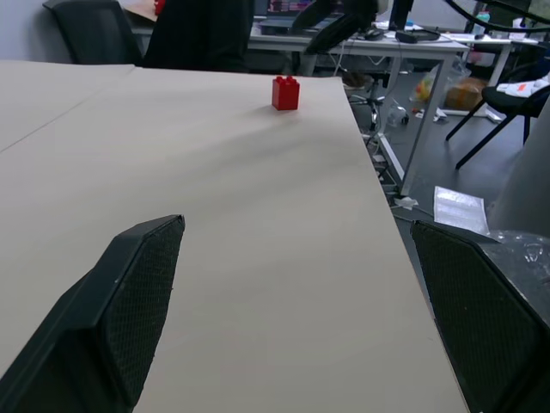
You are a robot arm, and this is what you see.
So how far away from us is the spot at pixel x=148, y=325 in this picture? The camera is 0.073 m from the spot at pixel x=148, y=325.
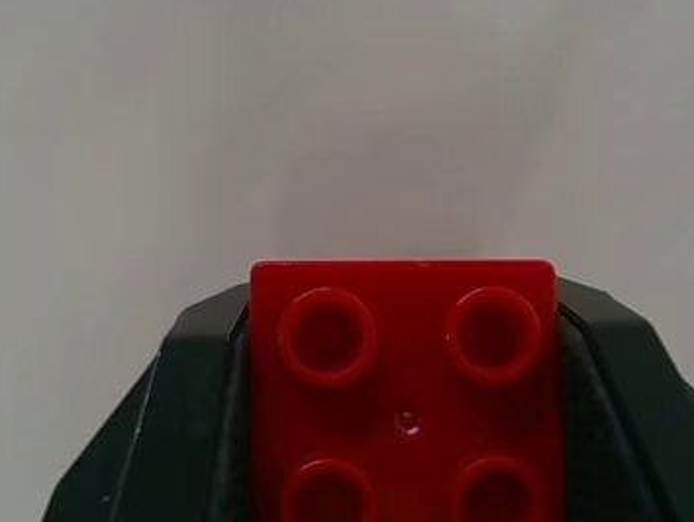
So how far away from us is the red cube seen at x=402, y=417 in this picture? The camera is 0.078 m from the red cube seen at x=402, y=417.
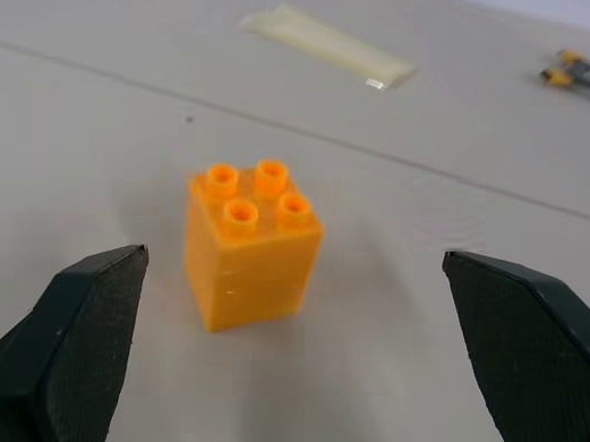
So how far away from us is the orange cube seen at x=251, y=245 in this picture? The camera is 0.116 m from the orange cube seen at x=251, y=245.
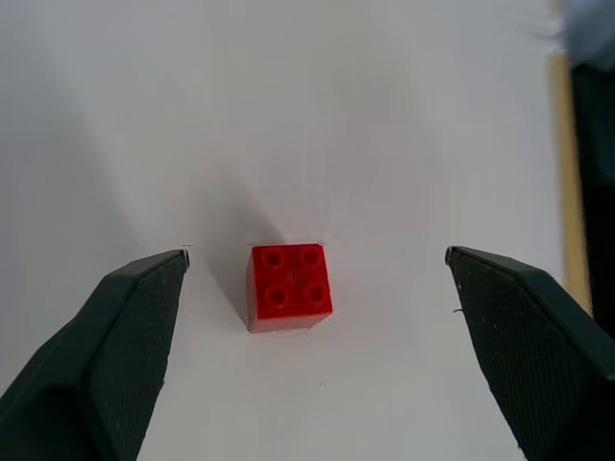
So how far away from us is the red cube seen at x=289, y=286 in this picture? The camera is 0.147 m from the red cube seen at x=289, y=286.
